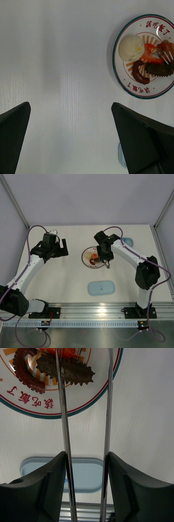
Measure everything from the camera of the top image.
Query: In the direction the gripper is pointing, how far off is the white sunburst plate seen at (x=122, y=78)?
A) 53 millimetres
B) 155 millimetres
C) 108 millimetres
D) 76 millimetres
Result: B) 155 millimetres
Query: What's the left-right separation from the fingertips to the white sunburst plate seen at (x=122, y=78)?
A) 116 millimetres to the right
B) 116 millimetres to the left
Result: A) 116 millimetres to the right
